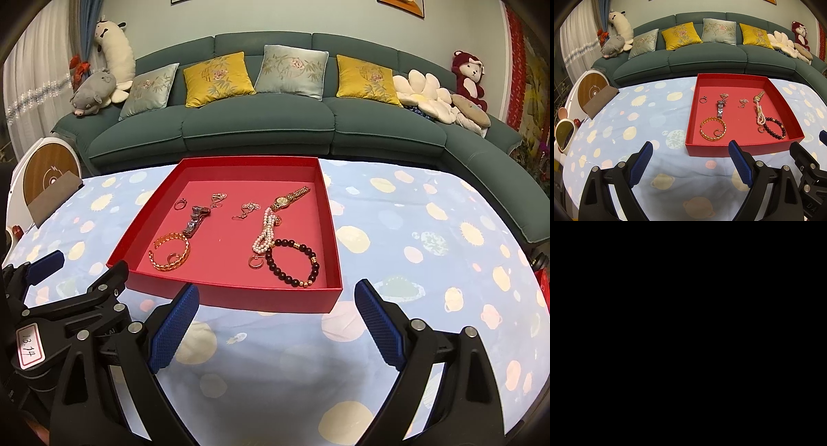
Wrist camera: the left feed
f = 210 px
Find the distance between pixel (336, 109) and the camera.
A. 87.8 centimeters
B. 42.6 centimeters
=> A
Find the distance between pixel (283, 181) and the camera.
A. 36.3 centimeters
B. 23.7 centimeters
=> A
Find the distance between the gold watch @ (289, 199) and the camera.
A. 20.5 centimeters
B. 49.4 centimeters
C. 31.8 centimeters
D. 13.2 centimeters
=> C
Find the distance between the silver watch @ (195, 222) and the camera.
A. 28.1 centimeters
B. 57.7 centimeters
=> A
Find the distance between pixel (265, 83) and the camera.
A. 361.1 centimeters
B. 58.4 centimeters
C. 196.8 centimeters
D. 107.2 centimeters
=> D
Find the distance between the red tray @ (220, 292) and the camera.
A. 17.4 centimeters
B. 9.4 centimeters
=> A
